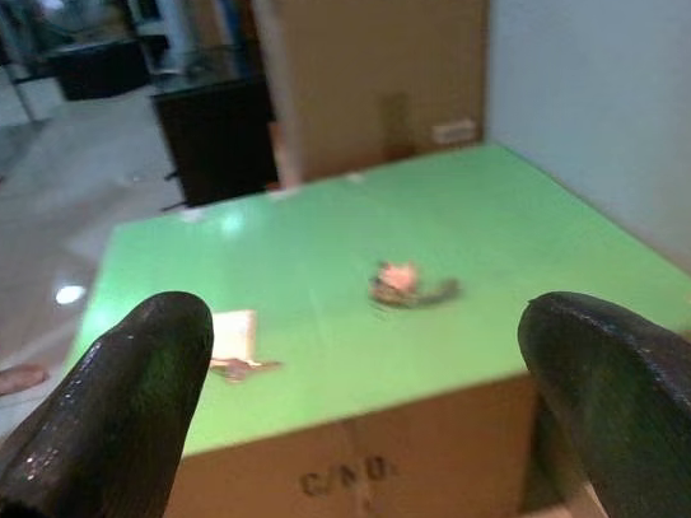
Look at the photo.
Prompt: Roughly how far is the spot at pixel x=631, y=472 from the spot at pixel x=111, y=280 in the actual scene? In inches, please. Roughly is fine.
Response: 28

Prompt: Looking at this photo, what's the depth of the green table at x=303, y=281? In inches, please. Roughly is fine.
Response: 24

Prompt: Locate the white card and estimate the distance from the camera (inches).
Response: x=229, y=334, 22 inches

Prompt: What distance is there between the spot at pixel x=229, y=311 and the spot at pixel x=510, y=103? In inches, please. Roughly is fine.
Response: 22

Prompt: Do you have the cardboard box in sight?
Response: Yes.

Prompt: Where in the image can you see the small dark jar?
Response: Small dark jar not found.

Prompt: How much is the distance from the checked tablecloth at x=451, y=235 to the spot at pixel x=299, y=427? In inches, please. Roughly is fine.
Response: Checked tablecloth not visible.

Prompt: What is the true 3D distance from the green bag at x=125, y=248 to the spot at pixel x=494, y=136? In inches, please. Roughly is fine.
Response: No green bag visible.

